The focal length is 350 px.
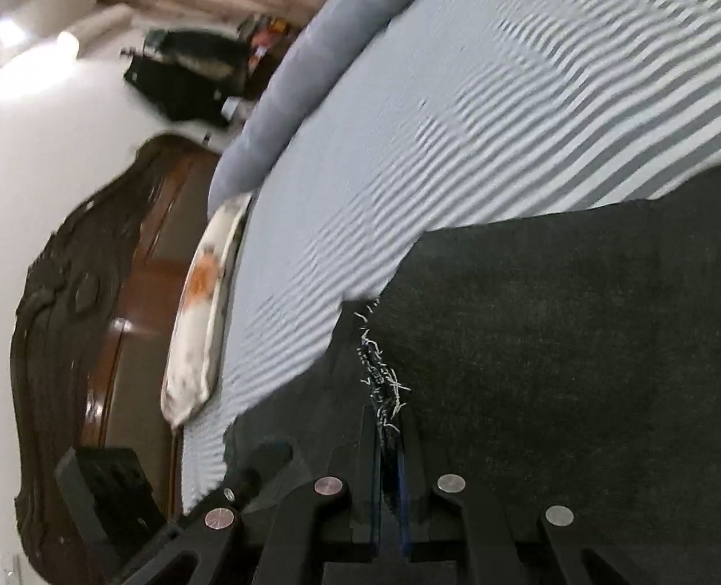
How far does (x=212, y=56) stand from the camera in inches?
67.07

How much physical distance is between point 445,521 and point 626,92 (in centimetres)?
25.9

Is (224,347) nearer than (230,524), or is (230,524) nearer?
(230,524)

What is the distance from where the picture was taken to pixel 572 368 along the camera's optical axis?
14.4 centimetres

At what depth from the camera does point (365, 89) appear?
1.830ft

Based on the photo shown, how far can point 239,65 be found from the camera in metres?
1.817

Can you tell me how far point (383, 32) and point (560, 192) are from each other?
712mm

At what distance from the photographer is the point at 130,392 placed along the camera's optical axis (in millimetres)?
961

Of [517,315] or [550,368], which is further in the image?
[517,315]

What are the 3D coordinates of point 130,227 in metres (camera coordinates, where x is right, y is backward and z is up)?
(-1.002, -1.280, 0.303)

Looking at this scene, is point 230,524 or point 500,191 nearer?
point 230,524

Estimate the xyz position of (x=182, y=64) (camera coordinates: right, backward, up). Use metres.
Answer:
(-1.168, -1.717, 1.499)

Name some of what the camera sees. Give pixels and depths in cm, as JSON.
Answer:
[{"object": "grey-and-white striped sheet", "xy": [558, 80], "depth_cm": 20.7}, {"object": "carved dark wooden headboard", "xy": [84, 303], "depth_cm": 104.3}, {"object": "pants", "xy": [587, 349], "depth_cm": 14.1}]

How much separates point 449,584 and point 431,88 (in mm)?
464

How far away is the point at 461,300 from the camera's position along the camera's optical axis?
217mm

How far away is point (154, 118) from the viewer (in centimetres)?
170.8

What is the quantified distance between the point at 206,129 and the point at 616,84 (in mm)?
2280

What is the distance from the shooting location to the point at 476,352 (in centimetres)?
19.3
